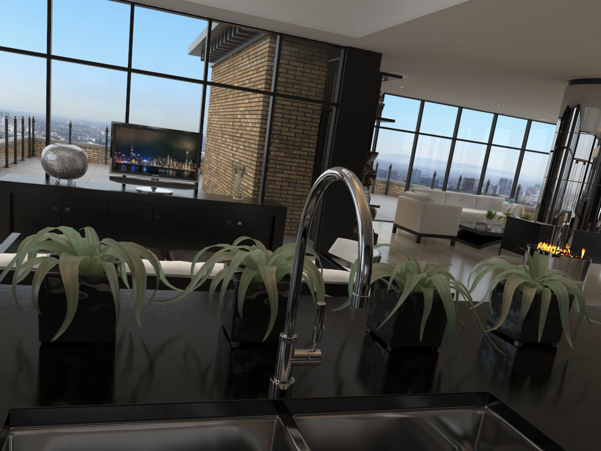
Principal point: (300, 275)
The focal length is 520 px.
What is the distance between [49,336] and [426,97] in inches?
435

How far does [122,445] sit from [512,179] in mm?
13307

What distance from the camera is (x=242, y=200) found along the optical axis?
6.17 metres

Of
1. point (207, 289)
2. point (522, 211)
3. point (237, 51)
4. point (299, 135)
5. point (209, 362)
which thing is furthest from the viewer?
point (522, 211)

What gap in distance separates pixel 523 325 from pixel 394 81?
8.63 meters

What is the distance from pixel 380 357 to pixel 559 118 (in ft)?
22.6

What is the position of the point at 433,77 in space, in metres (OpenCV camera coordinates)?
(2.07, -3.08, 8.09)

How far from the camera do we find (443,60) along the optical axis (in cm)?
656

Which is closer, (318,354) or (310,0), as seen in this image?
(318,354)

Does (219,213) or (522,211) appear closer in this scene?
(219,213)

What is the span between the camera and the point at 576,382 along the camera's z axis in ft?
3.91

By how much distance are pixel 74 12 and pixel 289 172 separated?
3002mm

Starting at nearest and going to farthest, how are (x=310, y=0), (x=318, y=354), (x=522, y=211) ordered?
1. (x=318, y=354)
2. (x=310, y=0)
3. (x=522, y=211)

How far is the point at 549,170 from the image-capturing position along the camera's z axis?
273 inches

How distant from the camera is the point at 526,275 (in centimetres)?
140

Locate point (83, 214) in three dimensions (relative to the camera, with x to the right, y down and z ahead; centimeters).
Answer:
(-233, -65, 554)

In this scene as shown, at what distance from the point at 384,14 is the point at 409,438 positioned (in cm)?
531

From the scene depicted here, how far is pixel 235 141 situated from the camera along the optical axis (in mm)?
6502

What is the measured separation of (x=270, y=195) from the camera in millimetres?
6838

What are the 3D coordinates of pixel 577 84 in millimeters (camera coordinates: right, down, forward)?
(3501, -2407, 6556)

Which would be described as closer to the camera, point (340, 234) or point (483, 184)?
point (340, 234)

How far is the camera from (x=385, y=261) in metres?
7.56

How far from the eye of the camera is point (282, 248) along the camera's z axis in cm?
120
